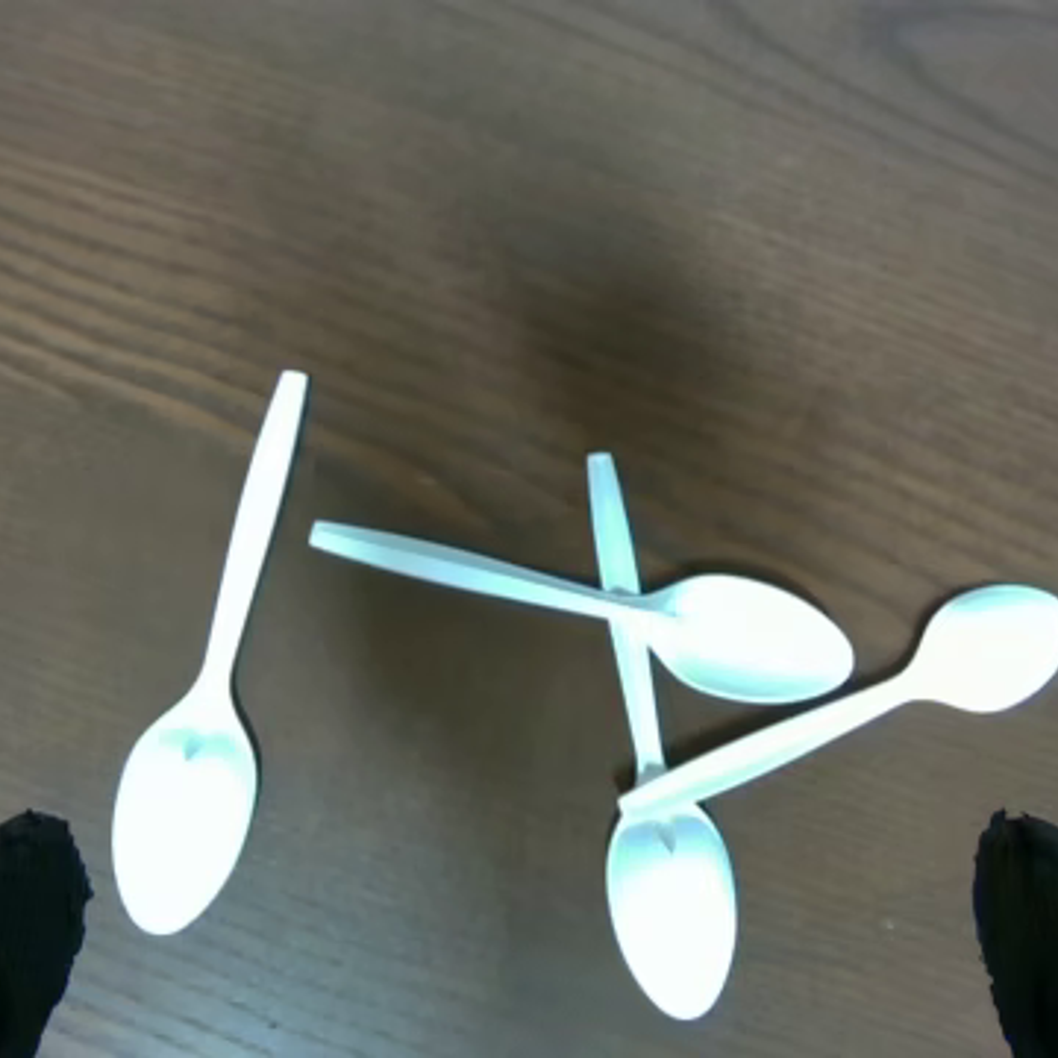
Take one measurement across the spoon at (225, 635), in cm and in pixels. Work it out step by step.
True size ≈ 17.1 cm
Endpoints: (151, 933), (292, 372)
Size in pixels = √((292 - 151)² + (933 - 372)²) = 578 px
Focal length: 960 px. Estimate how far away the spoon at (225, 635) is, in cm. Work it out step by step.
Depth = focal length × true size / size in pixels = 960 × 17.1 / 578 = 28.4 cm
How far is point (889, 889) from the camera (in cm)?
28.6
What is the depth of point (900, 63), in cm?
37.7
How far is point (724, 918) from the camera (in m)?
0.27
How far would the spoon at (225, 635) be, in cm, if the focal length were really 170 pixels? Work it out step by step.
Depth = focal length × true size / size in pixels = 170 × 17.1 / 578 = 5.0 cm
